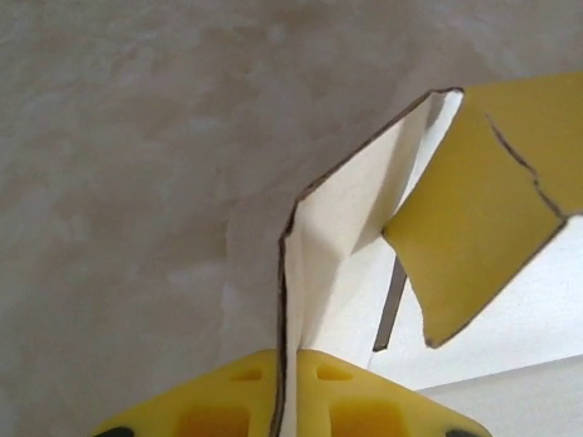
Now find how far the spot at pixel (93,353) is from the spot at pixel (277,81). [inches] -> 6.5 inches
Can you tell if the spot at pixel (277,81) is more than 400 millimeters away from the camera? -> No
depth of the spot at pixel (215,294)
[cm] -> 20.9 centimeters
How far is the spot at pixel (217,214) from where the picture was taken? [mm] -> 229 millimeters
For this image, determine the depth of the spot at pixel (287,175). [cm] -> 24.0 centimeters
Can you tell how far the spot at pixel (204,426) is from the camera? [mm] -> 73 millimeters
